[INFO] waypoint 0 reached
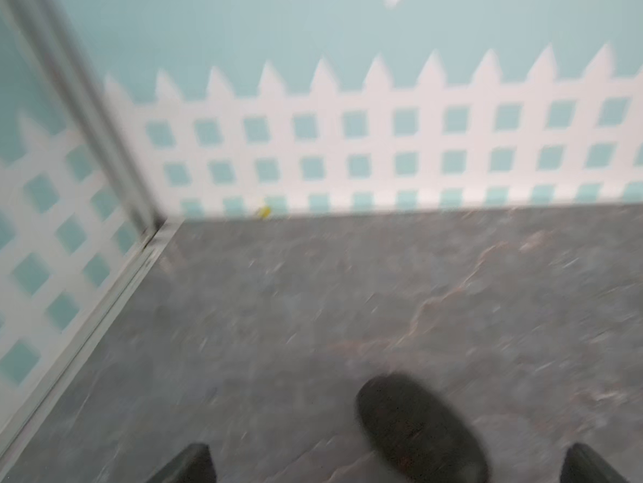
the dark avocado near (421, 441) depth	19.8 cm
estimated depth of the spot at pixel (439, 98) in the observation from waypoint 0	40.6 cm
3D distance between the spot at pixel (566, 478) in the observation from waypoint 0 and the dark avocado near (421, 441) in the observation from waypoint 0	12.7 cm
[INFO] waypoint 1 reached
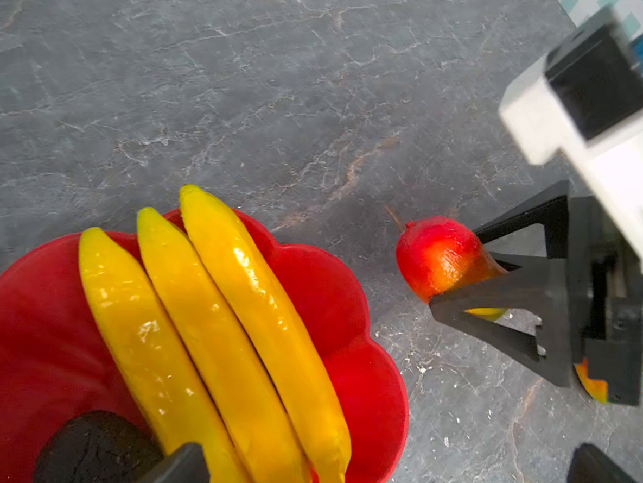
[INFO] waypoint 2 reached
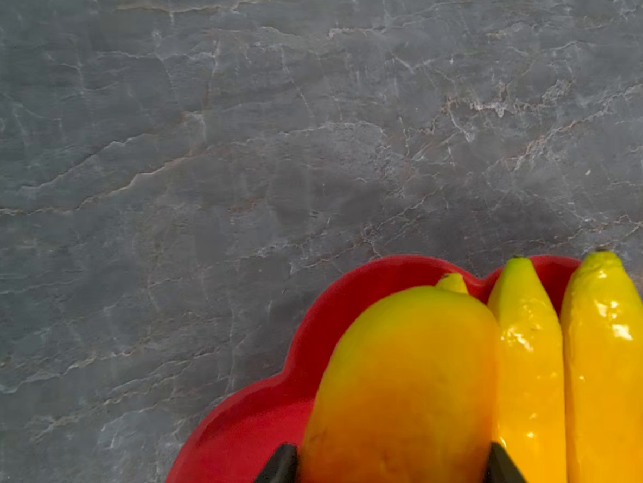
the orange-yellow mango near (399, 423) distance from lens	7.2 cm
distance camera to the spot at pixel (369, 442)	7.4 cm
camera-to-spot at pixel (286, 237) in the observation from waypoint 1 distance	32.6 cm
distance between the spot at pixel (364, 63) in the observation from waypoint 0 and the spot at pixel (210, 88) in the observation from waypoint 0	17.7 cm
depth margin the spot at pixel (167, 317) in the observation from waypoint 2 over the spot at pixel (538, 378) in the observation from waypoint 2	7.4 cm
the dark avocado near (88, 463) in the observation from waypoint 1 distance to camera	20.2 cm
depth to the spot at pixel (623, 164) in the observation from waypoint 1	12.7 cm
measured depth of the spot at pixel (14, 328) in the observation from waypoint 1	23.1 cm
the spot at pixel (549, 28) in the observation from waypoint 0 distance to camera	34.9 cm
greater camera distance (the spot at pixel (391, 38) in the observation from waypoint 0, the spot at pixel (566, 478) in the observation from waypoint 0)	the spot at pixel (391, 38) in the observation from waypoint 0
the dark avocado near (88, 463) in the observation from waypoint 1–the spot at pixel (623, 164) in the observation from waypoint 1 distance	27.9 cm
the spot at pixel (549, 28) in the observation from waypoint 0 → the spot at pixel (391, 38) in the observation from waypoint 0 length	16.2 cm
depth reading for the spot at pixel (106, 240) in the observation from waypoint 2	21.4 cm
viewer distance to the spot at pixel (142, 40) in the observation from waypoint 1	38.4 cm
